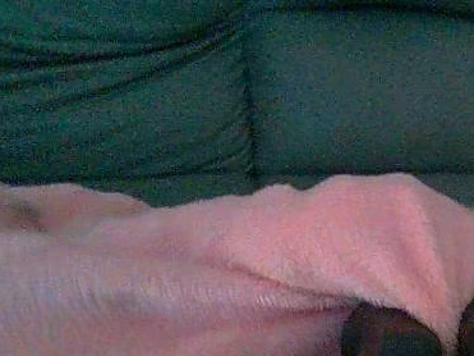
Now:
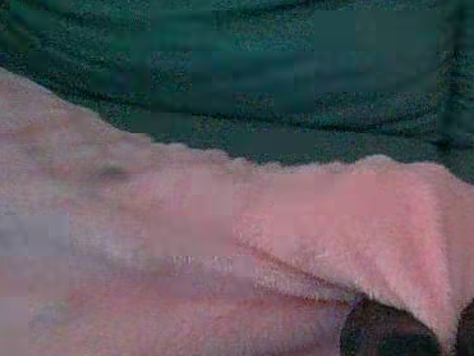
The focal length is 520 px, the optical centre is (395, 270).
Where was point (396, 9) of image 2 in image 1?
[197, 81]
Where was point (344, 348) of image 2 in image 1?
on the gripper
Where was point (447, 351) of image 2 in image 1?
on the gripper
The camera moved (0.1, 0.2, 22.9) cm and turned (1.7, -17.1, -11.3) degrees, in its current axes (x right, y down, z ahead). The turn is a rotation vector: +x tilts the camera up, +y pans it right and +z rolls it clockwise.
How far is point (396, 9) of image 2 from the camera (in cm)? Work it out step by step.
Same point in image 1: (197, 81)
Lens distortion: small
Without the rotation = (197, 81) rotated by (-1.7, 17.1, 11.3) degrees = (397, 90)
Parallax in y = 90 - 9 = 81 px
Pixels from centre = 90 - 270 = -180 px
Depth = (focal length × move down - pixels from centre × move ahead) / parallax = (520 × 0.2 - (-180) × 22.9) / 81 = (104 - (-4122)) / 81 = 4226 / 81 = 52.2 cm
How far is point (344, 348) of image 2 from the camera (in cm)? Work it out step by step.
Same point in image 1: it moves with the camera, so can't triangulate
Estimated depth ≈ 8.6 cm
